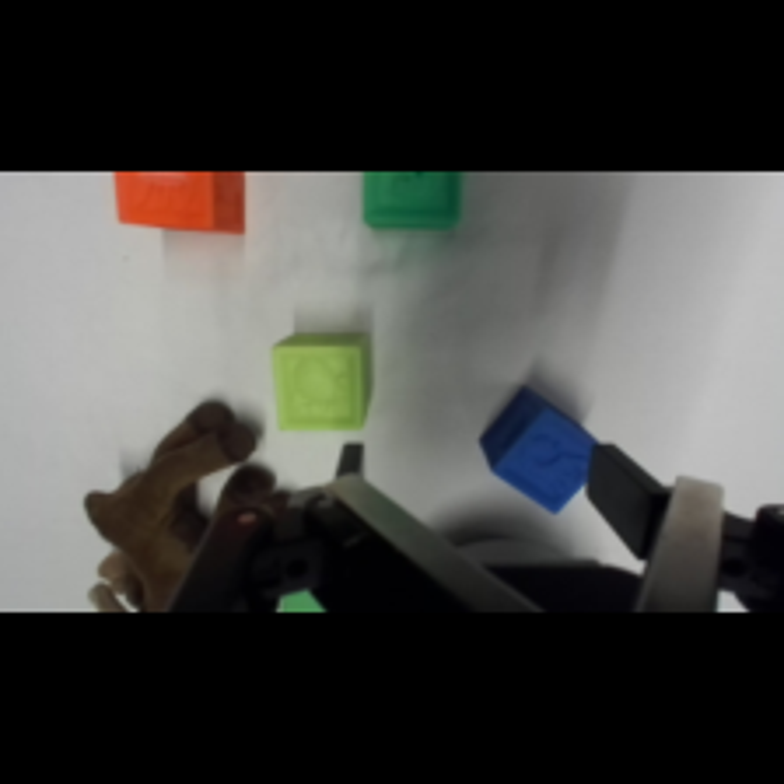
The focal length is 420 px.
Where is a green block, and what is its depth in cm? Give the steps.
Location: (414, 197)
Endpoints: (362, 201), (460, 201)
Size in the image = 460 − 362 = 98 px
Actual size ≈ 5.5 cm
Depth = focal length × actual size / size in the image = 420 × 5.5 / 98 = 23.6 cm
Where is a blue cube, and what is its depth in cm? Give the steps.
Location: (544, 449)
Endpoints: (515, 484), (564, 415)
Size in the image = √((564 − 515)² + (484 − 415)²) = 85 px
Actual size ≈ 5.4 cm
Depth = focal length × actual size / size in the image = 420 × 5.4 / 85 = 26.7 cm
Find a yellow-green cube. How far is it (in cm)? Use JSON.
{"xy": [323, 379], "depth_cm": 26.8}
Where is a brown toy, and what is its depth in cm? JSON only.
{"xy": [176, 509], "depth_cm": 31.6}
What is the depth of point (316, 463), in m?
0.336
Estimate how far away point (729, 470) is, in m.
0.330
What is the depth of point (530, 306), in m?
0.300
